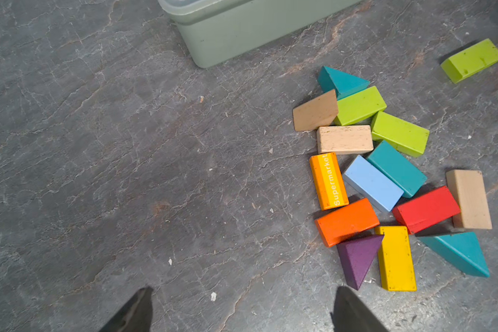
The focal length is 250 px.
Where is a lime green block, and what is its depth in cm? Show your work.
Position in the image: (407, 137)
Edges: (371, 123), (425, 145)
Apparent size = √((425 - 371)² + (145 - 123)²) = 58 px
Actual size ≈ 6.4 cm
Distance = focal length · actual size / apparent size = 250 · 6.4 / 58 = 27.6 cm
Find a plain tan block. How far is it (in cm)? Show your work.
Position in the image: (346, 140)
Edges: (317, 141), (371, 139)
Apparent size = √((371 - 317)² + (141 - 139)²) = 54 px
Actual size ≈ 6.3 cm
Distance = focal length · actual size / apparent size = 250 · 6.3 / 54 = 29.2 cm
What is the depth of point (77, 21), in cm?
36.9
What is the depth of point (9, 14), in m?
0.378
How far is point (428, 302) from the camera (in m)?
0.256
